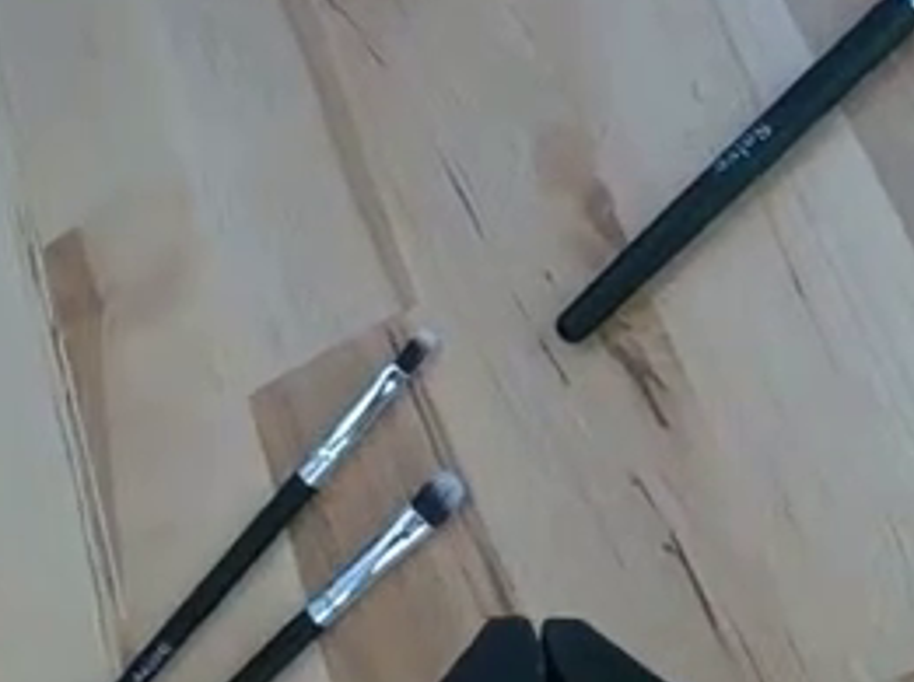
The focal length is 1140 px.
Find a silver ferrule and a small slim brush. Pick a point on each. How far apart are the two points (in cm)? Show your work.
Silver ferrule: pixel (404, 536), depth ≈ 22.3 cm
Small slim brush: pixel (397, 375), depth ≈ 23.1 cm
Difference in the image plane ≈ 3.2 cm
Depth difference = 23.1 − 22.3 = 0.8 cm
Distance = √(difference in the image plane² + depth difference²) = √(3.2² + 0.8²) = 3.3 cm
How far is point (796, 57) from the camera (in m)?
0.208
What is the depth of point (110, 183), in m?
0.274
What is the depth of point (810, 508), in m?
0.194
